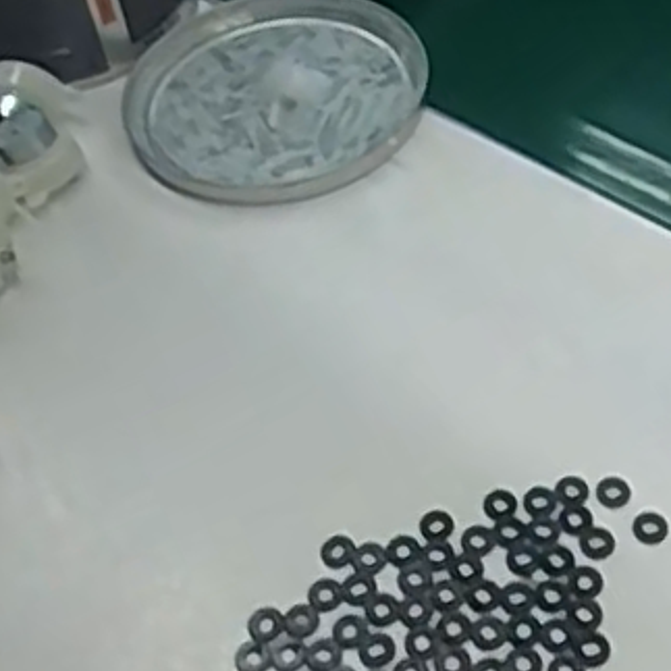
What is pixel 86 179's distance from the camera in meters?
0.492

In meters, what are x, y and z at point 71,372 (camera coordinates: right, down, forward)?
(-0.095, 0.013, 0.442)

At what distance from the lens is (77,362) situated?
44.7cm

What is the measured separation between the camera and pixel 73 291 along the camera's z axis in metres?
0.467

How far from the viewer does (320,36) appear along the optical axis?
535 mm

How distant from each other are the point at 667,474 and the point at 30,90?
30.6 centimetres

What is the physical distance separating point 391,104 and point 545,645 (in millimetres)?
247

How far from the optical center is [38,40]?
20.17 inches

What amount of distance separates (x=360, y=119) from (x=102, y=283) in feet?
0.415

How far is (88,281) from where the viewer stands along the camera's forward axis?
0.468m

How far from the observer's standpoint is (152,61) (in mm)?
532

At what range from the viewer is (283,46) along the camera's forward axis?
53.7 cm

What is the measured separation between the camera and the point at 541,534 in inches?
14.32

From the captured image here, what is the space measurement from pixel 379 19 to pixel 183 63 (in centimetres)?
9.2

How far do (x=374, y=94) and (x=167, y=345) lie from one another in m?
0.148

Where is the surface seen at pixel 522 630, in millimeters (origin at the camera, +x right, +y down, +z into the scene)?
(55, 86, 347)

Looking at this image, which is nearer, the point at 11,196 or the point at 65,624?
the point at 65,624

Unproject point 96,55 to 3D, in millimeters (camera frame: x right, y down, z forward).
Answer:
(-106, -126, 529)

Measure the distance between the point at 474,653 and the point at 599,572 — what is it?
0.045 m
